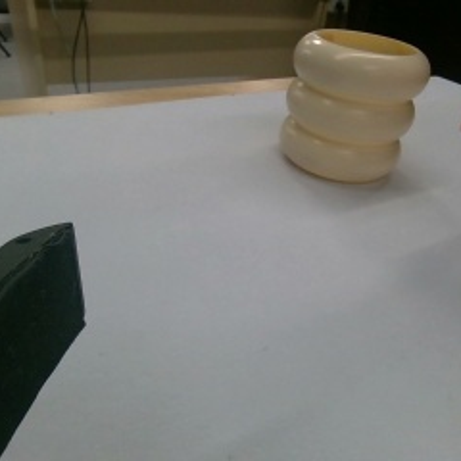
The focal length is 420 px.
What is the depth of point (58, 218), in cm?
25.7
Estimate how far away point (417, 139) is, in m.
0.441
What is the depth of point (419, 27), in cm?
106.5
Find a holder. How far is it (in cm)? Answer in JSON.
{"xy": [354, 106], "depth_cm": 30.2}
